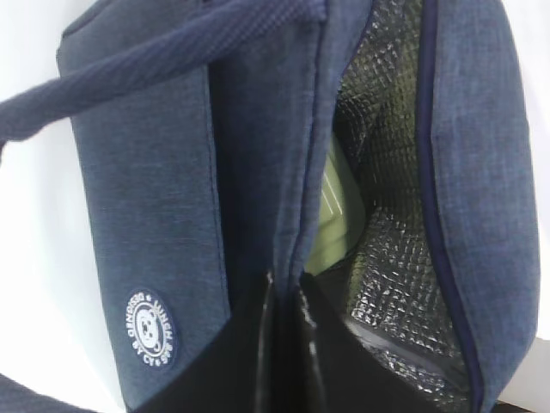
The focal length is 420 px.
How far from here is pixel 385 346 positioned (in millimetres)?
328

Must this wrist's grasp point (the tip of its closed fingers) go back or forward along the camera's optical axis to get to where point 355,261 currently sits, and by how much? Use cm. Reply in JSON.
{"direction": "forward", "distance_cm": 25.5}

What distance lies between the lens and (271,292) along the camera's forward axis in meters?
0.104

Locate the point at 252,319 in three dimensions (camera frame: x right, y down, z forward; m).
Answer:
(-0.005, 0.027, 0.090)

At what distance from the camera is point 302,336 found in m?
0.089

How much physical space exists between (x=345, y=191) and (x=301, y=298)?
0.997 ft

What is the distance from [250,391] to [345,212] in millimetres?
333

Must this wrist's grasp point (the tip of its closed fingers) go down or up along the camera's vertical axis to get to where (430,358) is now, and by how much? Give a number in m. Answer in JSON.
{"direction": "down", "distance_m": 0.085}

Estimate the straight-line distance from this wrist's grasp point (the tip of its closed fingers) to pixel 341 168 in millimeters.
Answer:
290

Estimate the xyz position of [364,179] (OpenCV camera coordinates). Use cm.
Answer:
(8.5, -1.2, 40.2)

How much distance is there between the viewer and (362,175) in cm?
40.5

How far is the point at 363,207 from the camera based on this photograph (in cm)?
40.3

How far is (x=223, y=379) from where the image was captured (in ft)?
0.229

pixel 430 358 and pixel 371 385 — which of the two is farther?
pixel 430 358

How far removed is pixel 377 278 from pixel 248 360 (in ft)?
0.948

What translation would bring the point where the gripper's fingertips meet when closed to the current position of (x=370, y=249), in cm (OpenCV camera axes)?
(8.1, 1.5, 25.1)

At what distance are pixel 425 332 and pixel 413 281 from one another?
38 millimetres

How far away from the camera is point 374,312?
334mm

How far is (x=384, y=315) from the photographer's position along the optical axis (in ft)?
1.094

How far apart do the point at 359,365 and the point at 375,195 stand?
0.324m

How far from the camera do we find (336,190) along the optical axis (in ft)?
1.287

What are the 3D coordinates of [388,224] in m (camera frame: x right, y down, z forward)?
(0.099, 0.029, 0.370)
